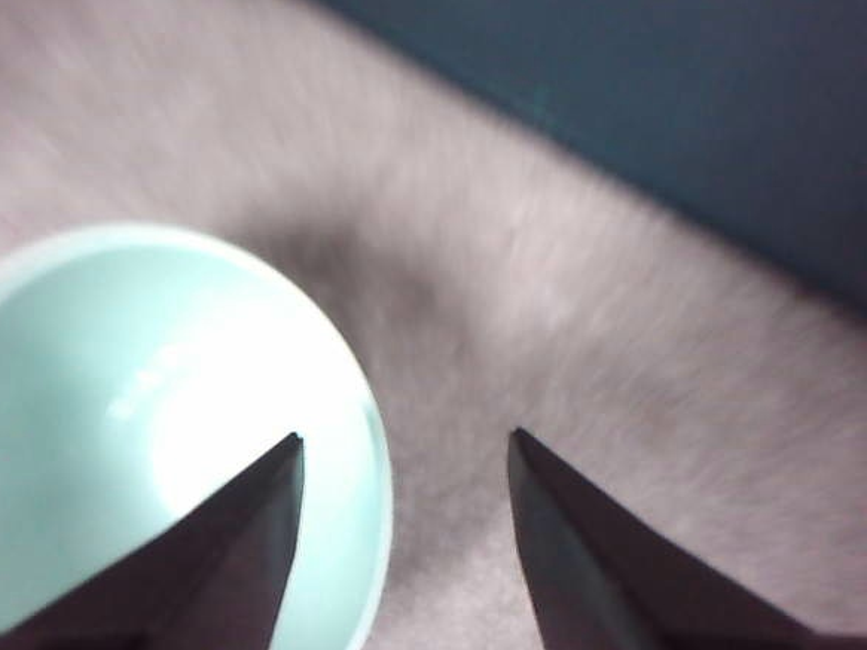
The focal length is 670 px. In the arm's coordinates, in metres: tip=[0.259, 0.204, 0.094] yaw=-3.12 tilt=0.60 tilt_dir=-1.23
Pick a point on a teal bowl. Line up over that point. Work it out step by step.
Teal bowl: pixel (125, 362)
Going straight down, the gripper lands at: (455, 444)
Gap right in the image: about -0.096 m
Gap up in the image: about 0.022 m
Image right, in the arm's axes = (cos(yaw), sin(yaw)) = (cos(-3.12), sin(-3.12)) = (-1.000, -0.022)
Image up, in the arm's axes = (-sin(yaw), cos(yaw)) = (0.022, -1.000)
Move = gap right * image right + gap up * image up = -0.096 * (-1.000, -0.022) + 0.022 * (0.022, -1.000) = (0.096, -0.020) m
Target = tip + move = (0.259, 0.204) + (0.096, -0.020) = (0.355, 0.184) m
Distance to move = sqrt(0.096^2 + (-0.020)^2) = 0.098 m
Lined up before the move (within 0.02 m)? 0.098 >= 0.02, so no
